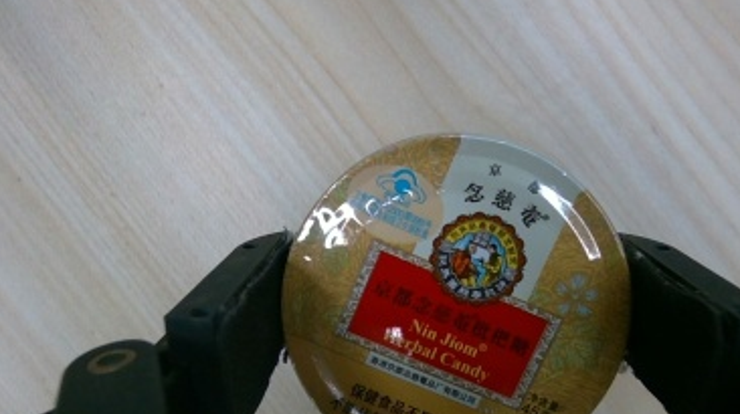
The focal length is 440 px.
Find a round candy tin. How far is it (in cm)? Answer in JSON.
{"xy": [455, 307], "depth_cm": 7.6}
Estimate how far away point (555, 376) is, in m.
0.08
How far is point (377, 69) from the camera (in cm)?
13.1
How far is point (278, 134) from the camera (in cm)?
13.2
